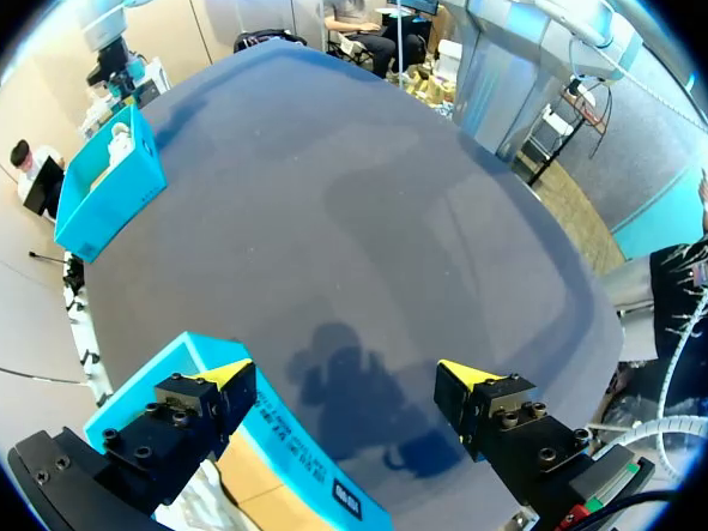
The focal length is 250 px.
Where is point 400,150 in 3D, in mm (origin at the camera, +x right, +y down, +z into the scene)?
(97, -236, 478)

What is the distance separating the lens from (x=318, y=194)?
433 mm

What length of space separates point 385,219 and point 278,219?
18.0 centimetres

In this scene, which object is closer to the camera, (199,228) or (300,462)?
(300,462)

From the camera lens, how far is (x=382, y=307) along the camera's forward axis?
1.201 ft

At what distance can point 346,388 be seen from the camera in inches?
12.72

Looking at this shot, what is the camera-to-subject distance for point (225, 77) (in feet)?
2.050

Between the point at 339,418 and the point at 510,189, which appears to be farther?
the point at 510,189

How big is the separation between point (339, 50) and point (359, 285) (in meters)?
2.278

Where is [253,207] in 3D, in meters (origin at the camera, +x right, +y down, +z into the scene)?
(-0.180, -0.104, 0.422)

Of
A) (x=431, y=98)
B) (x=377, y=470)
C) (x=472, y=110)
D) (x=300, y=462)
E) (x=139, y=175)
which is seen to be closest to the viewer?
(x=300, y=462)

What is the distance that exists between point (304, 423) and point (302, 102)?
68.2 centimetres

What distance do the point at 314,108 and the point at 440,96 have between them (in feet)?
5.106

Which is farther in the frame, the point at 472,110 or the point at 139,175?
the point at 472,110

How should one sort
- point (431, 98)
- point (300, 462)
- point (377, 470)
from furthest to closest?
point (431, 98) → point (377, 470) → point (300, 462)

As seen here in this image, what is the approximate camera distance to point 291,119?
51.3 centimetres

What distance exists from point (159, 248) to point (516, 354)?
0.679 m

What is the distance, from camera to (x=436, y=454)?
286 millimetres

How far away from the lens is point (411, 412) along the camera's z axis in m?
0.312

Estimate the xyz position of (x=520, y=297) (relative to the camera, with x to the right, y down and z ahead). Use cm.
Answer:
(29.4, 5.6, 37.5)

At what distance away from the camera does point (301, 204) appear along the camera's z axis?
16.75 inches

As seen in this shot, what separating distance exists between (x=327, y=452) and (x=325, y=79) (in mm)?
855

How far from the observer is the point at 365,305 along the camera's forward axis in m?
0.367
